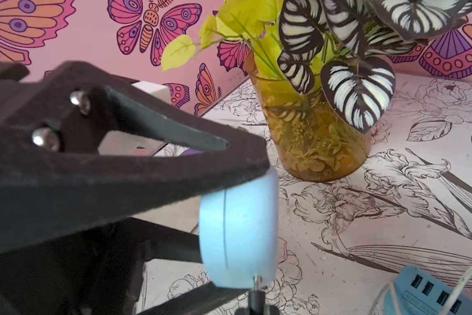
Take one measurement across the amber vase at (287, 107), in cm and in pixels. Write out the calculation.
Physical size ≈ 20.4 cm
Edges: (245, 61), (348, 174)
Size in pixels = sqrt((348 - 245)^2 + (174 - 61)^2) = 153 px
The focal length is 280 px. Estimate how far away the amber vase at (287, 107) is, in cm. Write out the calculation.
Distance = focal length * physical size / size in pixels = 280 * 20.4 / 153 = 37.3 cm
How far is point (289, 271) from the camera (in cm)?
32.7
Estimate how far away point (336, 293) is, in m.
0.295
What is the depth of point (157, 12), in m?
0.592
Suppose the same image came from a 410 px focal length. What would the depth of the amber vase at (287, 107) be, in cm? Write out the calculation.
Distance = focal length * physical size / size in pixels = 410 * 20.4 / 153 = 54.7 cm
